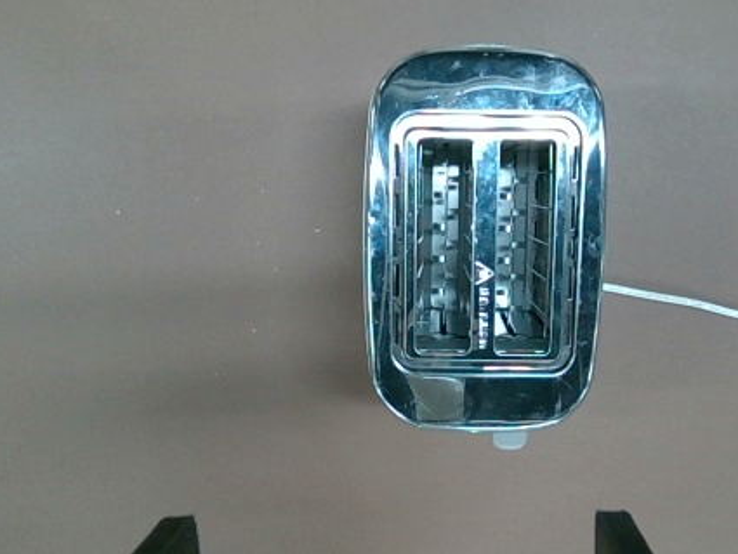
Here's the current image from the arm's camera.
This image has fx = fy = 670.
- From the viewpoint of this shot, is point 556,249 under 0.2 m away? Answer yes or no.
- no
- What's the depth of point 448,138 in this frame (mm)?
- Somewhere near 416 mm.
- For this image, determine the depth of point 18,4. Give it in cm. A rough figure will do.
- Roughly 61 cm.
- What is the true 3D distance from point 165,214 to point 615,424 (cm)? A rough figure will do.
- Around 46 cm.
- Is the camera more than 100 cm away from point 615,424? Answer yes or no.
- no
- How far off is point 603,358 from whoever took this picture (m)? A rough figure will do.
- It's about 0.60 m away.
